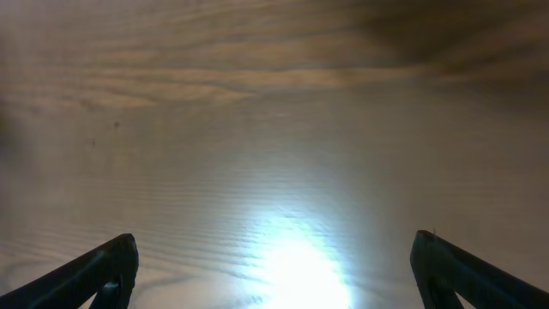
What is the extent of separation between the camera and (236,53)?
0.837 feet

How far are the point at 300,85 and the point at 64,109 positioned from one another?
0.910ft

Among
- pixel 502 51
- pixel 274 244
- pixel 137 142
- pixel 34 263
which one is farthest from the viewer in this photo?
pixel 34 263

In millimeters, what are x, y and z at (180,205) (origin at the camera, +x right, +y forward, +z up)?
(-94, 286, -54)

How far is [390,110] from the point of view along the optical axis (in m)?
0.22

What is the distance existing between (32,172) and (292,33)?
0.36 m

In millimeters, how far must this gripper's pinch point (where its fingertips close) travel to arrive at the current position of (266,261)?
184

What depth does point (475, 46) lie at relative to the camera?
7.99 inches

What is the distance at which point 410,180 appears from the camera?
8.81 inches

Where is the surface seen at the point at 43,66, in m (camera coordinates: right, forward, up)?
(-0.269, 0.324, 0.102)

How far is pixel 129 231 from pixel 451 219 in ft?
1.04

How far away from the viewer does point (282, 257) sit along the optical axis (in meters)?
0.26

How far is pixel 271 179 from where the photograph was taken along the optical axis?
0.26 meters

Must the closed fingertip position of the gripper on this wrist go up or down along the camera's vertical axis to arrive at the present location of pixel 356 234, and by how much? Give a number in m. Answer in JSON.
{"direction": "down", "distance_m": 0.035}

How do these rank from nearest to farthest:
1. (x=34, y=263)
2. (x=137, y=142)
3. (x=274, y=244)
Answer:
(x=274, y=244) < (x=137, y=142) < (x=34, y=263)

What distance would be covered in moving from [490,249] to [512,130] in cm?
9.1

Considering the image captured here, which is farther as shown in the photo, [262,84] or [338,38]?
[262,84]

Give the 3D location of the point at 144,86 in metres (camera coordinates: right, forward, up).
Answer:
(-0.132, 0.286, 0.069)

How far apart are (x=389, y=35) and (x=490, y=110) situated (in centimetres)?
9.3

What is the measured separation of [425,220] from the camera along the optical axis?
0.22 metres

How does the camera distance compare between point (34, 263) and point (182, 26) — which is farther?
point (34, 263)

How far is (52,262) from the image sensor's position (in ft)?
1.14

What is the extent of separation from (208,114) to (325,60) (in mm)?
120

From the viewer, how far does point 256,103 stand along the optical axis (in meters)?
0.25

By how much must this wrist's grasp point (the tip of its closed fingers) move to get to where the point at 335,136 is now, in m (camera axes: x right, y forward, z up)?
(0.055, 0.142, 0.049)

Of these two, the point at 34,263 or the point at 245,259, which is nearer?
the point at 245,259

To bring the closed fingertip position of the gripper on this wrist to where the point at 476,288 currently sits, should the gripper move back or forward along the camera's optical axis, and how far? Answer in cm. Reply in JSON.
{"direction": "back", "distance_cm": 2.8}
